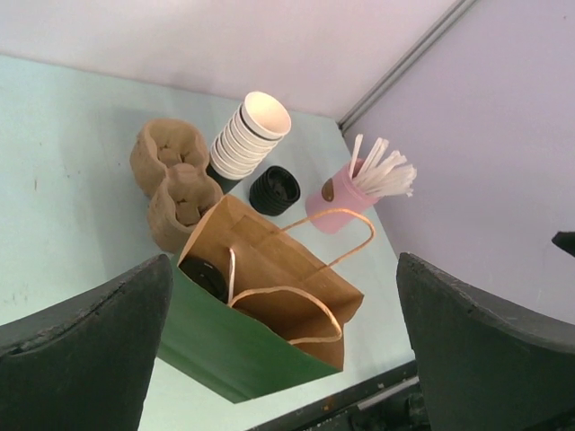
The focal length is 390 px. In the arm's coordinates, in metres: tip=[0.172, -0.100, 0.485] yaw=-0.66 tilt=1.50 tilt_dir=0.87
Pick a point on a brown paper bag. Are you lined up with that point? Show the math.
Brown paper bag: pixel (276, 264)
Where the gripper would land if it went straight down: (85, 416)
Gap right in the picture ≈ 0.151 m
Gap up in the picture ≈ 0.160 m
Picture right, in the arm's axes = (cos(yaw), sin(yaw)) = (cos(-0.66), sin(-0.66)) = (0.790, -0.613)
Picture up, in the arm's axes = (-sin(yaw), cos(yaw)) = (0.613, 0.790)
Move = gap right × picture right + gap up × picture up = 0.151 × (0.790, -0.613) + 0.160 × (0.613, 0.790) = (0.217, 0.034) m
New position = tip + move = (0.172, -0.100) + (0.217, 0.034) = (0.389, -0.066) m
Distance to move = √(0.217² + 0.034²) = 0.220 m
Lined up (within 0.02 m)? 0.220 ≥ 0.02, so no
